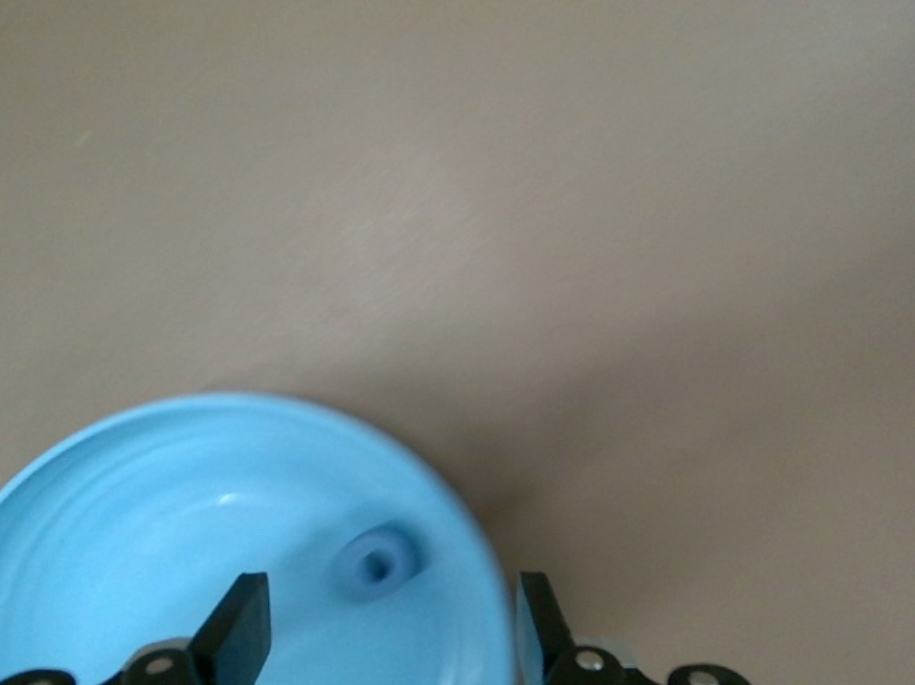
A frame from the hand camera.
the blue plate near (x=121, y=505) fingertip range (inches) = 4.4
